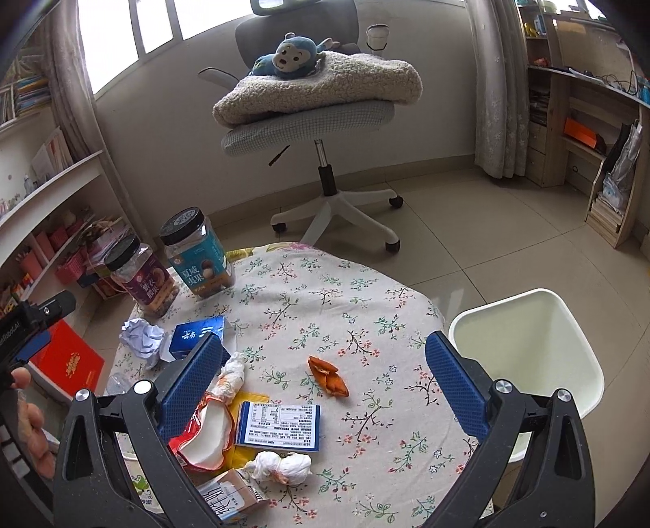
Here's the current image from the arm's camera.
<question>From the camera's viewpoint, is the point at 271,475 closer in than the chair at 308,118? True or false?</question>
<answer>true</answer>
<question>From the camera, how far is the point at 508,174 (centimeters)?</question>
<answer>About 101.9 centimetres.</answer>
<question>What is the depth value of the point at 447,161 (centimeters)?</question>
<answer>That's 123.6 centimetres.</answer>
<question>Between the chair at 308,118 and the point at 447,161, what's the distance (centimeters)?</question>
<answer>approx 105.7 centimetres</answer>
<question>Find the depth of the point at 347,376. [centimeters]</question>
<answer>Depth: 30.2 centimetres.</answer>
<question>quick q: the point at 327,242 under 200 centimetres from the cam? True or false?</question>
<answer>true</answer>
